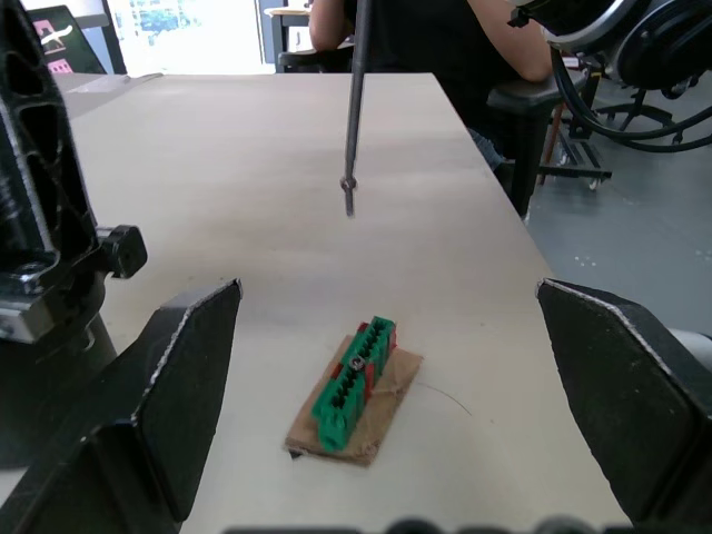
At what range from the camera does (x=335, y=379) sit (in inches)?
5.67

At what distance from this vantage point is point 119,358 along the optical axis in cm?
6.6

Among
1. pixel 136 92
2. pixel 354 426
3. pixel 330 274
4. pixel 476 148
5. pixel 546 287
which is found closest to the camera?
pixel 546 287

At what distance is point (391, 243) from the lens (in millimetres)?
225

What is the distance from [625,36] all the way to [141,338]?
0.29m

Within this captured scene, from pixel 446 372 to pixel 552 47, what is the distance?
0.25m

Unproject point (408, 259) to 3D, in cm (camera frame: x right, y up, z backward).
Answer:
(2.5, 0.3, -21.2)

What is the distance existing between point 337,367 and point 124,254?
0.241ft

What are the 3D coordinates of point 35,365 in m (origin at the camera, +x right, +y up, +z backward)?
(-0.082, -0.026, -0.110)

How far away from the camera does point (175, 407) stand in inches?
2.59

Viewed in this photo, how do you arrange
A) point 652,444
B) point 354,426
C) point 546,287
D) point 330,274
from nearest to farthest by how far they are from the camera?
point 652,444, point 546,287, point 354,426, point 330,274

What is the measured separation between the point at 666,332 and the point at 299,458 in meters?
0.10

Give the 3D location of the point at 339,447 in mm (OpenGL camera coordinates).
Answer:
(-5, -54, -128)

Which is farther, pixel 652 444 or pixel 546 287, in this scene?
pixel 546 287

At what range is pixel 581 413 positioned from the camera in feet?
0.27

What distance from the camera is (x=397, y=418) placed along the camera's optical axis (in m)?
0.14

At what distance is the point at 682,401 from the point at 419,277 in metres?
0.14

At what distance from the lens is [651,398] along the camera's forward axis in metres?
0.06

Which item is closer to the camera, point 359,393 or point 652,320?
point 652,320

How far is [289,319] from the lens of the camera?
178mm

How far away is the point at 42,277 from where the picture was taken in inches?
3.78

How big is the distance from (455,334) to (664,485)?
0.353 ft

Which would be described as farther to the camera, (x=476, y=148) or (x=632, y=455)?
(x=476, y=148)
